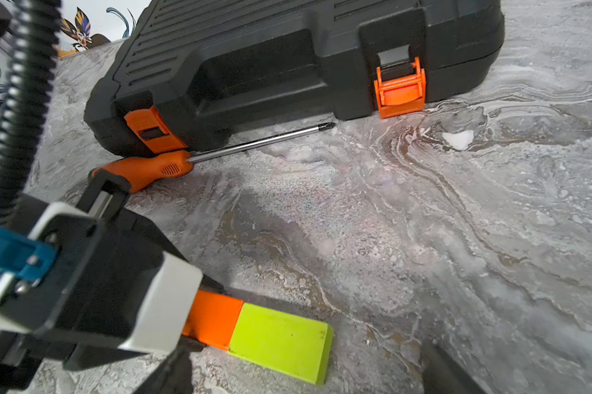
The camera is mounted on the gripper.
1. Determine whether the gripper is lined up with the green block at (281, 341) to a tolerance of 3 cm.
no
2. Please estimate the fingertips' distance from the orange block at (215, 311).
That's about 12.2 cm.
3. How much further along its pointing direction must the tool tip go to reach the level of the green block at (281, 341)?
Roughly 5.9 cm ahead of the tips.
